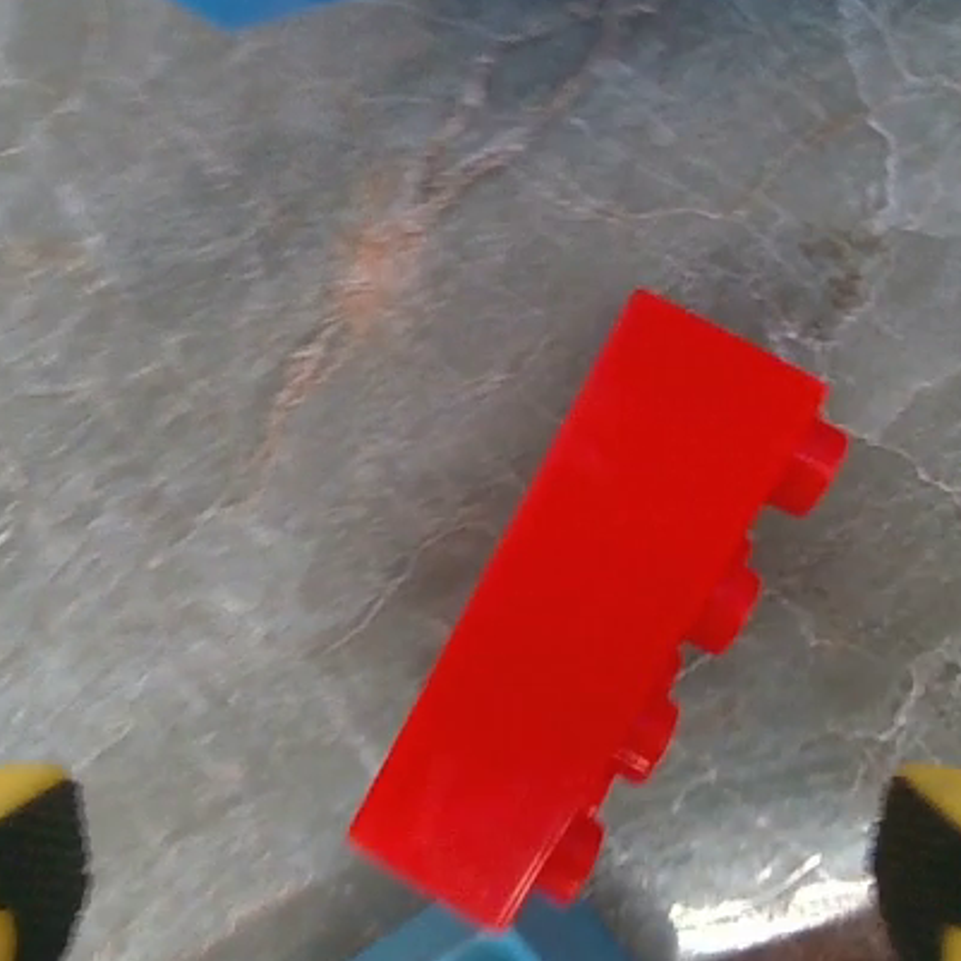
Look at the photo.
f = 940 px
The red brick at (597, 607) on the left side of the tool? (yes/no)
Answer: no
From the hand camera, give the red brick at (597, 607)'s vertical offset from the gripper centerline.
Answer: up 2.2cm
